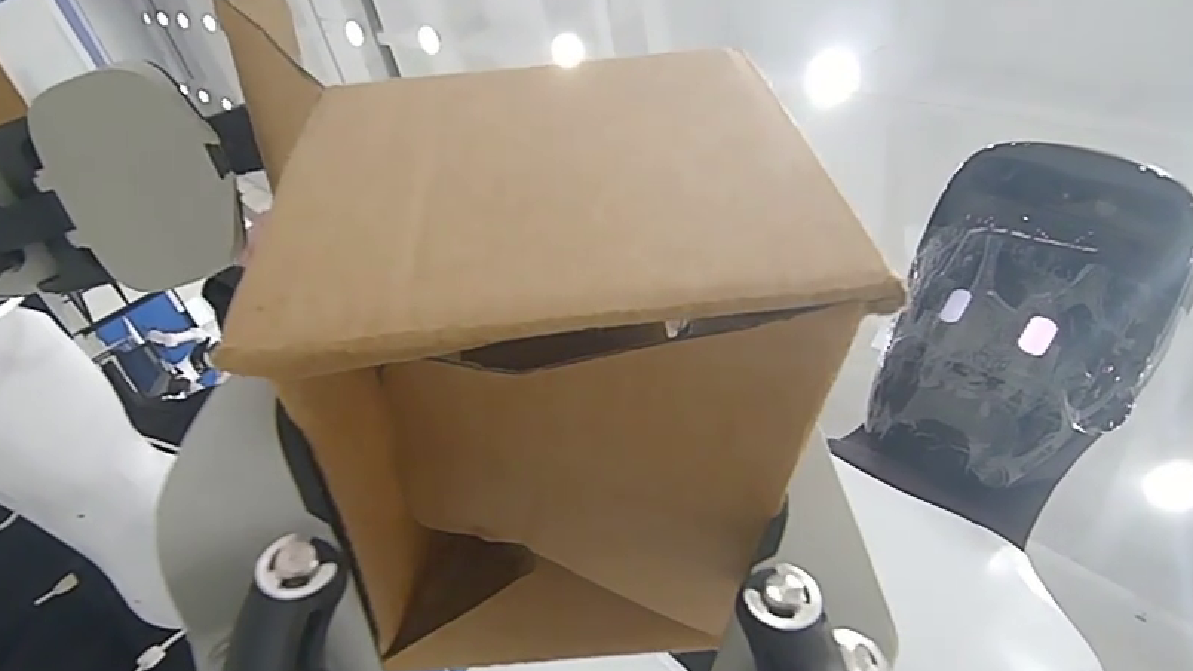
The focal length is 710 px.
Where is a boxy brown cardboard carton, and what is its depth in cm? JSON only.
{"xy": [554, 321], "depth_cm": 7.7}
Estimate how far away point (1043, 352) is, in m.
0.407
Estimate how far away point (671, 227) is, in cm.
8.6
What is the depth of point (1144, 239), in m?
0.383
